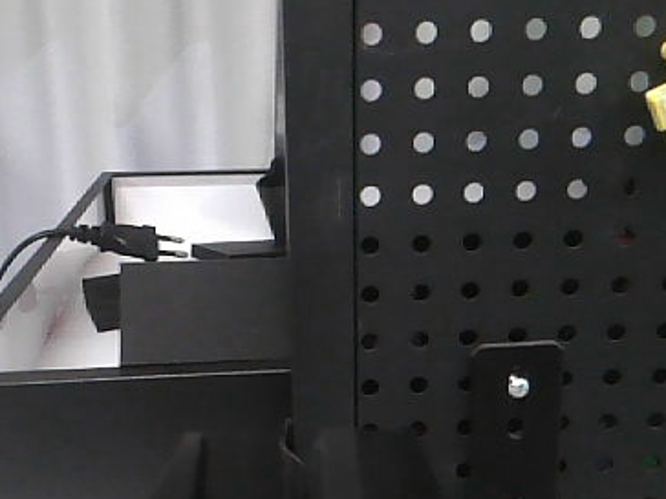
Is pixel (385,207) less than 430 millimetres from the camera? Answer yes or no.
yes

Is pixel (365,384) less than 200 millimetres from the camera? Answer yes or no.
no

Is pixel (557,245) less than 400 millimetres from the camera? Answer yes or no.
yes

Is pixel (118,456) less than 500 millimetres from the camera? Answer yes or no.
yes

Is pixel (604,238) less than 570 millimetres from the camera? Answer yes or no.
yes

Is pixel (125,148) less than 2000 millimetres from the camera? Answer yes or no.
yes

What's the depth to pixel (209,276)? (Unit: millimetres)
345 millimetres

